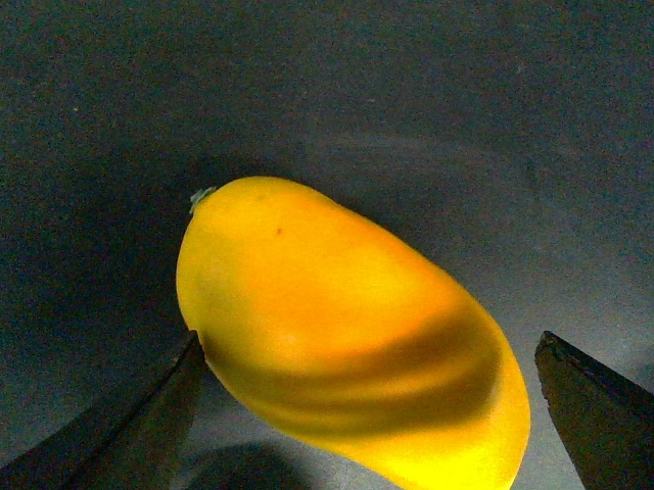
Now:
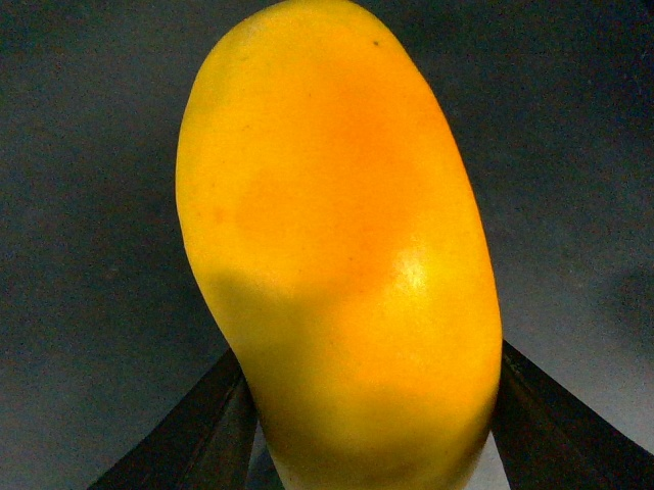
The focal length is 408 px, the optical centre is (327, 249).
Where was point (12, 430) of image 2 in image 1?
out of view
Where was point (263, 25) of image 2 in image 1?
moved
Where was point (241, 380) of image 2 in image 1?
on the gripper
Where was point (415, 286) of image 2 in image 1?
moved
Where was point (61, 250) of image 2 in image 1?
out of view
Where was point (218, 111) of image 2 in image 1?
moved
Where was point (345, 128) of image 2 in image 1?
moved
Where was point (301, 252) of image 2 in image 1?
moved
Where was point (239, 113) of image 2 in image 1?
moved
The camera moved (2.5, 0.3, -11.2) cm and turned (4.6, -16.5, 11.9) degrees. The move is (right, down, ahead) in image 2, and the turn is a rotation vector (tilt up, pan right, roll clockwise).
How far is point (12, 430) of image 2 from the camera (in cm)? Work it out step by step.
In image 1: out of view, so can't triangulate
Depth ≈ 24.3 cm
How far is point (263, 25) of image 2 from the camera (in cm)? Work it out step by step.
In image 1: it moved, so can't triangulate
Depth ≈ 7.4 cm
